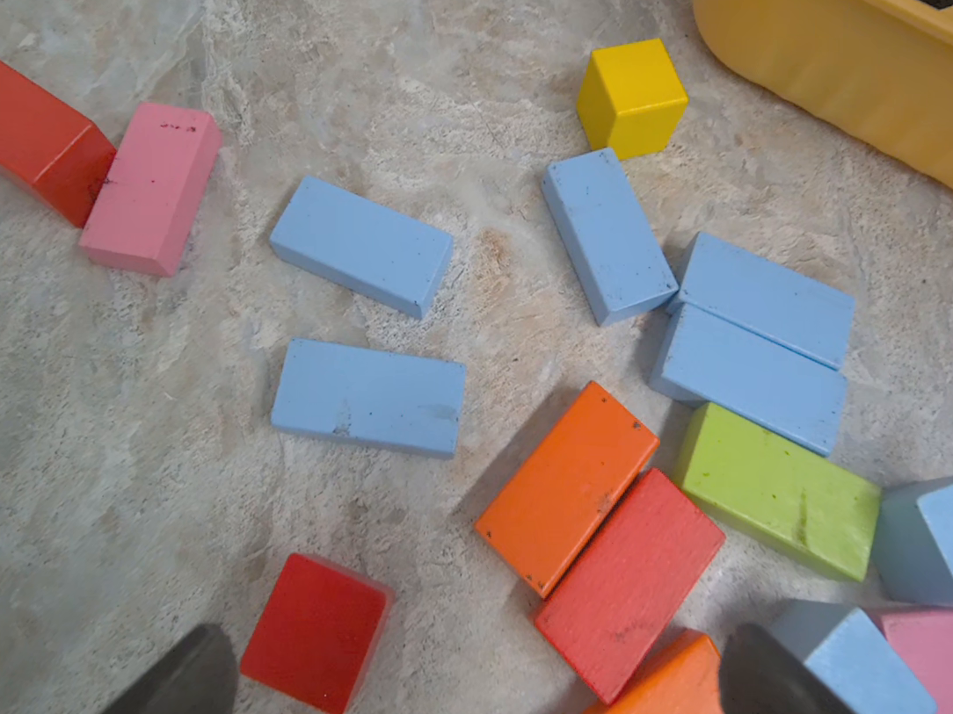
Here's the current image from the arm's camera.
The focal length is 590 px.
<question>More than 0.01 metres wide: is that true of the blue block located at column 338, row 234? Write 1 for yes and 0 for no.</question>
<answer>1</answer>
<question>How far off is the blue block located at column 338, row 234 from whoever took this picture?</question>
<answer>0.20 metres.</answer>
